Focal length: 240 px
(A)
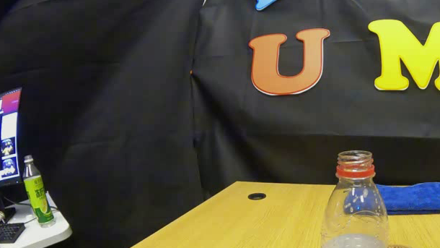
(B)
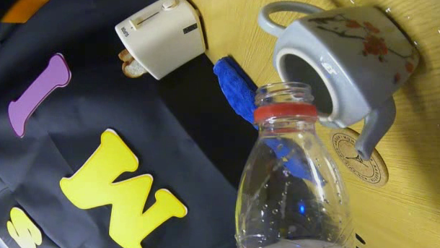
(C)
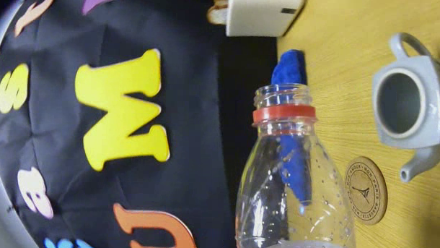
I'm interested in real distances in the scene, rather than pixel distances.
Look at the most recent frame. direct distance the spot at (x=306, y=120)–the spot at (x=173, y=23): 65 cm
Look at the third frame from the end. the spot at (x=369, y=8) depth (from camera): 60 cm
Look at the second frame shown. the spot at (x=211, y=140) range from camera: 63 cm
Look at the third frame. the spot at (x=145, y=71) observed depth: 64 cm
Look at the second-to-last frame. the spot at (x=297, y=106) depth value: 9 cm
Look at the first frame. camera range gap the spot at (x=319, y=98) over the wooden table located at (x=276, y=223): 25 cm
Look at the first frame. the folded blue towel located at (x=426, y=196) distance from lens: 35 cm
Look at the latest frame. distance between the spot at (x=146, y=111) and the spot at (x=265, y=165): 62 cm
